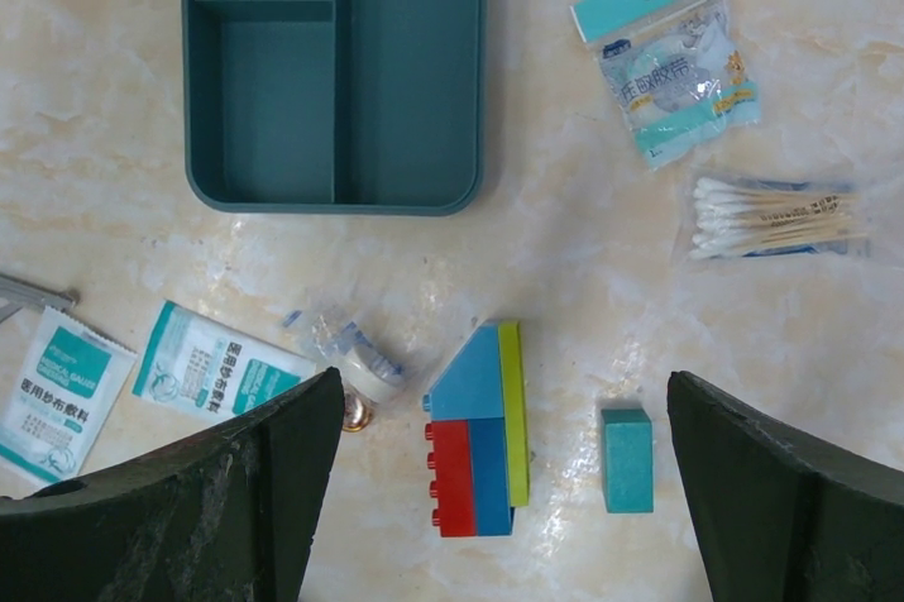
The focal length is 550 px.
How far is the small teal block near (623, 423) from where the picture was taken? Report lengths in m. -> approx. 0.290 metres
How far is the dark teal compartment tray from where the picture was taken? Report lengths in m. -> approx. 0.289 metres
The small teal block near (623, 423): how wide? Report lengths in m. -> approx. 0.027 metres
So how long's the small teal block near (623, 423)? Report lengths in m. -> approx. 0.055 metres
Compute the norm of the vector from the dark teal compartment tray near (334, 91) to the small teal block near (623, 423). Report lengths in m. -> approx. 0.233 metres
